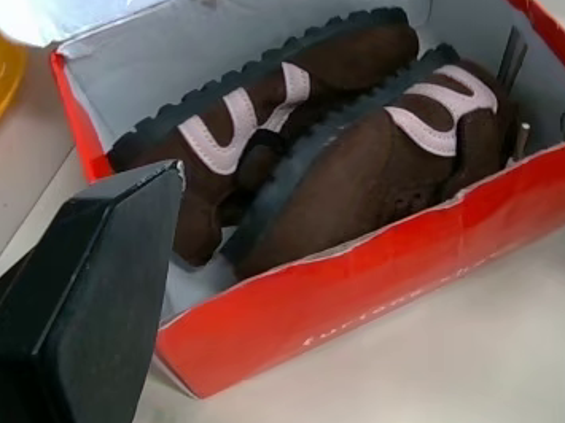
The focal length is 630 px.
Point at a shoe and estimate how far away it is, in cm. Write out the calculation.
Location: (427, 135)
Endpoints: (231, 260), (500, 88)
Size in the image = √((500 − 231)² + (260 − 88)²) = 319 px
Actual size ≈ 14.5 cm
Distance from the camera = focal length × actual size / size in the image = 630 × 14.5 / 319 = 28.6 cm
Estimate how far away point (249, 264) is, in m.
0.255
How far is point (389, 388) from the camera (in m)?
0.270
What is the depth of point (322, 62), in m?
0.302
